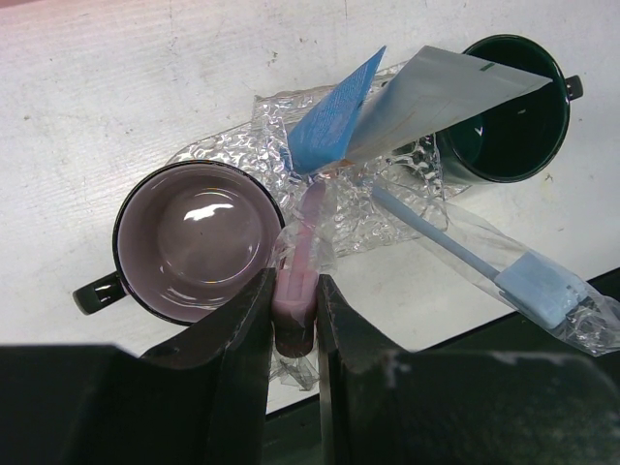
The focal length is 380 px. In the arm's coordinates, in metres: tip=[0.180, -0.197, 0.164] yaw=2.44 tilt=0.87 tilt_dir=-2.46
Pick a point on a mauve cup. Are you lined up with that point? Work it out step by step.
Mauve cup: pixel (199, 227)
Going straight down, the gripper lands at: (295, 280)
Offset right in the picture ≈ -0.047 m
Offset up in the picture ≈ 0.020 m
Picture right, in the arm's axes = (cos(yaw), sin(yaw)) = (cos(2.44), sin(2.44)) = (-0.764, 0.645)
Picture up, in the arm's axes = (-sin(yaw), cos(yaw)) = (-0.645, -0.764)
Move = offset right · picture right + offset up · picture up = -0.047 · (-0.764, 0.645) + 0.020 · (-0.645, -0.764) = (0.023, -0.046) m
Target = tip + move = (0.180, -0.197) + (0.023, -0.046) = (0.203, -0.243) m
Distance to move = √(0.023² + (-0.046)²) = 0.051 m
Lined up (within 0.02 m)? 0.051 ≥ 0.02, so no
